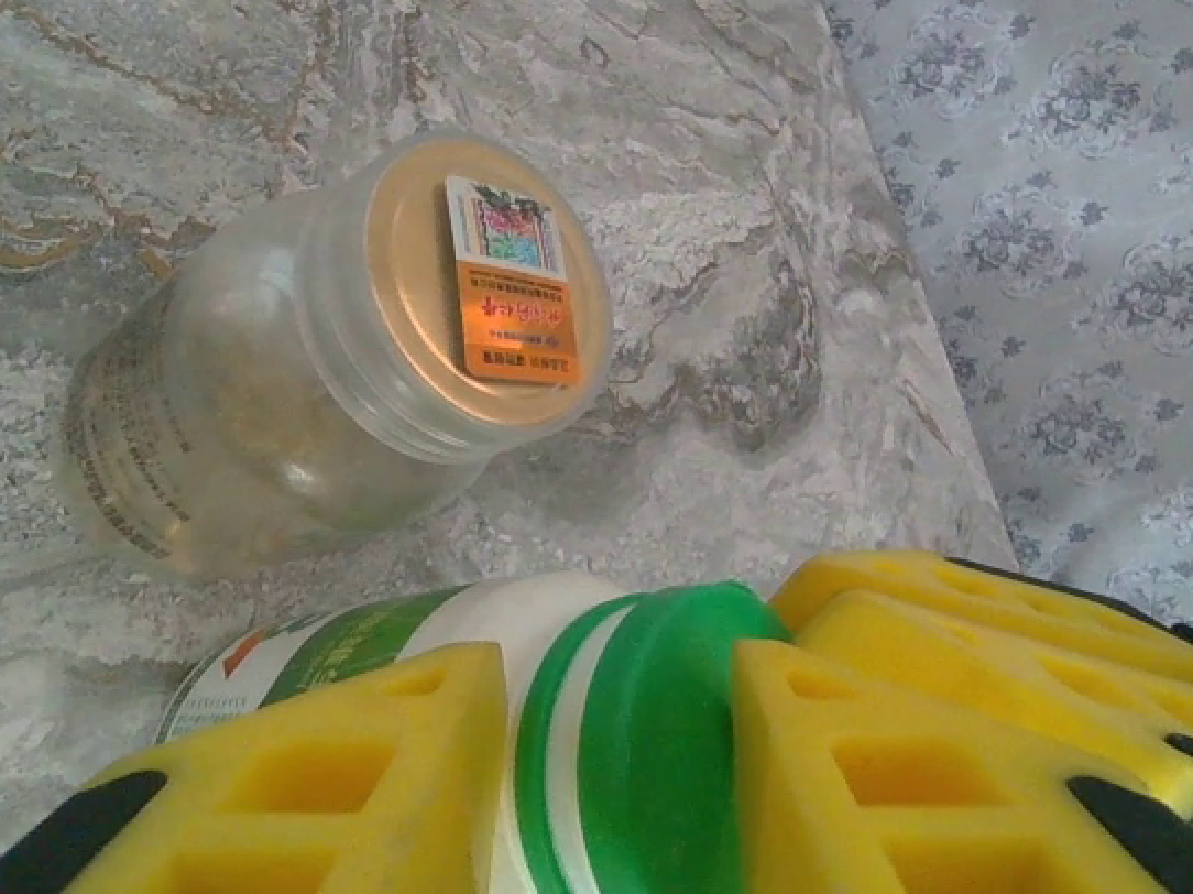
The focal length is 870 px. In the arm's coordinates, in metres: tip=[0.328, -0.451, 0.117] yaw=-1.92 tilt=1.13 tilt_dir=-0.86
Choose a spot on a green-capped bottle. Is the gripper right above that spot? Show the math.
Green-capped bottle: pixel (632, 740)
Where the gripper would land: (610, 691)
Gap right in the image ≈ -0.004 m
Gap up in the image ≈ -0.005 m
Image right, in the arm's axes = (cos(yaw), sin(yaw)) = (cos(-1.92), sin(-1.92)) = (-0.342, -0.940)
Image up, in the arm's axes = (-sin(yaw), cos(yaw)) = (0.940, -0.342)
Move = gap right × image right + gap up × image up = -0.004 × (-0.342, -0.940) + (-0.005) × (0.940, -0.342) = (-0.003, 0.005) m
Target = tip + move = (0.328, -0.451) + (-0.003, 0.005) = (0.325, -0.446) m
Length of the move = √((-0.003)² + 0.005²) = 0.006 m
Lined up (within 0.02 m)? 0.006 < 0.02, so yes
